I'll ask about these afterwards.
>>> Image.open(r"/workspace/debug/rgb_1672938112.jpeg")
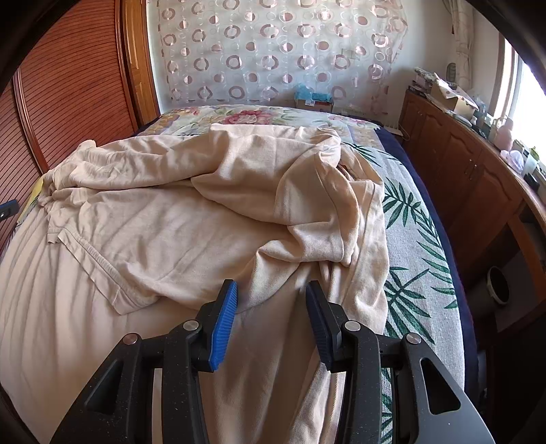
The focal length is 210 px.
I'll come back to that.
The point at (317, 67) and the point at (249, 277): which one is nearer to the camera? Closer: the point at (249, 277)
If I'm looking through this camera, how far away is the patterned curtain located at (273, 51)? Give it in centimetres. Estimated at 128.6 centimetres.
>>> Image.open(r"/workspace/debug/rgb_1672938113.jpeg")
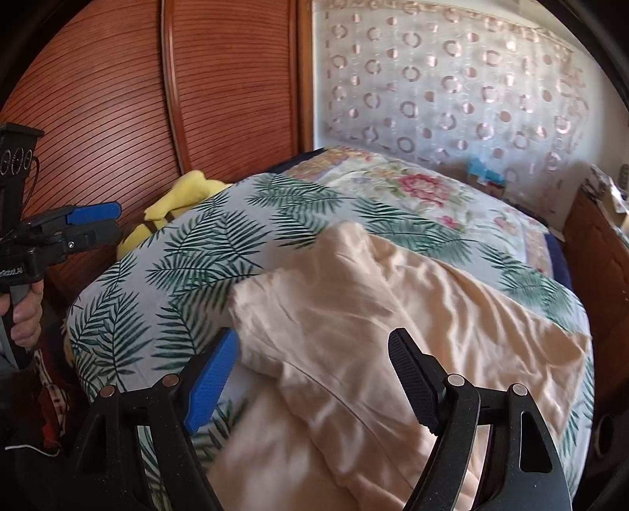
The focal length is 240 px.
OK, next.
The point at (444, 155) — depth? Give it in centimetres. It's 156.0 centimetres away.
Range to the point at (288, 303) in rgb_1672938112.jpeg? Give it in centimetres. It's roughly 12.5 centimetres from the lens.
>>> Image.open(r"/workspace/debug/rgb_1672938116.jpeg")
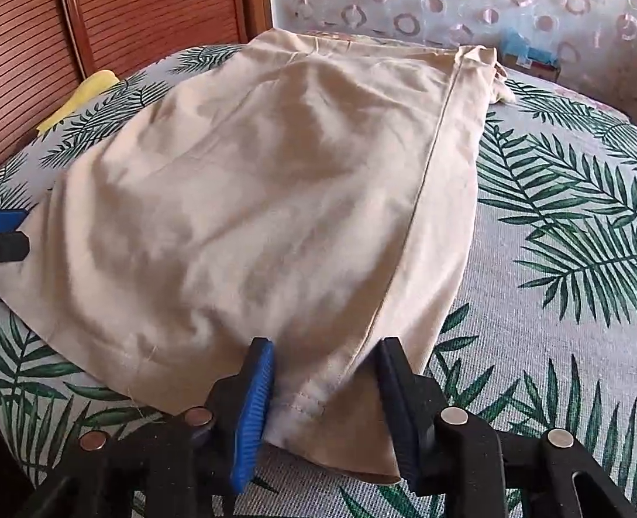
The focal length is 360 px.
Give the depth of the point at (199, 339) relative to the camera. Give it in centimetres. 12.5 centimetres.
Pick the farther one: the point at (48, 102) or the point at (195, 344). Probably the point at (48, 102).
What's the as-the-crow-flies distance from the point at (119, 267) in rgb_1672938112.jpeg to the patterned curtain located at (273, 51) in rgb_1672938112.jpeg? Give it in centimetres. Just about 192.7 centimetres.
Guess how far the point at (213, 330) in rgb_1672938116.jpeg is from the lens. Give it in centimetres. Somewhere near 12.5 centimetres.
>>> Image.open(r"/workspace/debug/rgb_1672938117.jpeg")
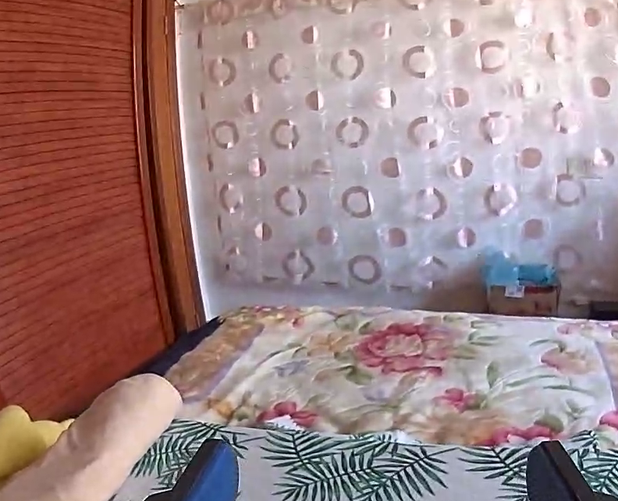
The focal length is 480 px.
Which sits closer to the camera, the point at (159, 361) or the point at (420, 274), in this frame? The point at (159, 361).
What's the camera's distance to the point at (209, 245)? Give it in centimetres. Maybe 239.6 centimetres.
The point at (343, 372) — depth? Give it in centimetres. It's about 115.1 centimetres away.
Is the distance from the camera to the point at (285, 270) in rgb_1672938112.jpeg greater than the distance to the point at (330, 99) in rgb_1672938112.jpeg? No.
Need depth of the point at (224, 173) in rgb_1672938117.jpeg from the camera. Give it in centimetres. Its depth is about 228.0 centimetres.
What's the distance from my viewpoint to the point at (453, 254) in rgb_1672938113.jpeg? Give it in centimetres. Roughly 24.8 centimetres.
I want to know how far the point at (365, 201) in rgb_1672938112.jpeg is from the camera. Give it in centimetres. Close to 15.7 centimetres.
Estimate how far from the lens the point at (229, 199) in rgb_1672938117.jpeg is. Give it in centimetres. I'd estimate 230.4 centimetres.
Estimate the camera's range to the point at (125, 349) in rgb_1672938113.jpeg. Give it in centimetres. Looks like 16.7 centimetres.
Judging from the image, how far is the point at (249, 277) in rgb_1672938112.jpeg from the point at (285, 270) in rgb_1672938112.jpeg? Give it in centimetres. About 2.3 centimetres apart.
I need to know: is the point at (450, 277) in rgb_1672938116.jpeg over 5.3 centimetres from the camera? Yes.
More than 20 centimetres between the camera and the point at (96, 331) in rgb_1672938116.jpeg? No.
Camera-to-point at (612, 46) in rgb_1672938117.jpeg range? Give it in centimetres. 160.6 centimetres, roughly.
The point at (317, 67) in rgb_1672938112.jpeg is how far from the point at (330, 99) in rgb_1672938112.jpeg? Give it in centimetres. Best guess: 32.4 centimetres.
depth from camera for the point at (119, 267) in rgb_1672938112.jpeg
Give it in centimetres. About 14.2 centimetres from the camera.
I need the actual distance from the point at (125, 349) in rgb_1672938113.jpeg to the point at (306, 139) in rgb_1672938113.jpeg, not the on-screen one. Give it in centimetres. Just about 137.7 centimetres.
